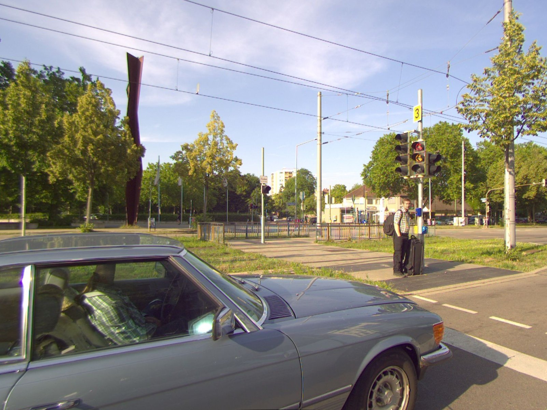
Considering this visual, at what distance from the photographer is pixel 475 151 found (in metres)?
57.2

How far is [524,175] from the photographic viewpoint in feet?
168

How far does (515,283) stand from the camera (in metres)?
6.79

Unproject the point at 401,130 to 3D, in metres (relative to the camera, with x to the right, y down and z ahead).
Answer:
(3.27, -1.82, 8.50)

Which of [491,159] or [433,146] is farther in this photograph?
[491,159]

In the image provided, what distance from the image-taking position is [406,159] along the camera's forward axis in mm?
8446

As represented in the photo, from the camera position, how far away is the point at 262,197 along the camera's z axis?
223 feet

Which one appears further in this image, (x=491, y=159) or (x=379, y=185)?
(x=491, y=159)

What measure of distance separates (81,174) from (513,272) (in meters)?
31.6

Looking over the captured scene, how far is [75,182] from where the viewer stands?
2730 cm

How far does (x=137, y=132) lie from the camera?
36.7 meters

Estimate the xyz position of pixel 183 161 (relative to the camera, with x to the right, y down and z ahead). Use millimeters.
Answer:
(-8265, -3865, 31279)

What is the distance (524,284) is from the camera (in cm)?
669

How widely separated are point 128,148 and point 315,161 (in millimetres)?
14386

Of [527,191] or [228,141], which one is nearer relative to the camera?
[228,141]

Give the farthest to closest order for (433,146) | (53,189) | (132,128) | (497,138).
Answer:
(433,146)
(132,128)
(53,189)
(497,138)

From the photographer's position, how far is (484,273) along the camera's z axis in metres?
7.76

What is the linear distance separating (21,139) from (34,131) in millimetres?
501

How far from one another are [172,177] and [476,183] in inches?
2053

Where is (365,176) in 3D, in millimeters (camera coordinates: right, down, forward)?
(16092, -4793, 58180)

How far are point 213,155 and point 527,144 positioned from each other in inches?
2717

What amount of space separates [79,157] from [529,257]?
29553mm

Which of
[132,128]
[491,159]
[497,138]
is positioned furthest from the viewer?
[491,159]
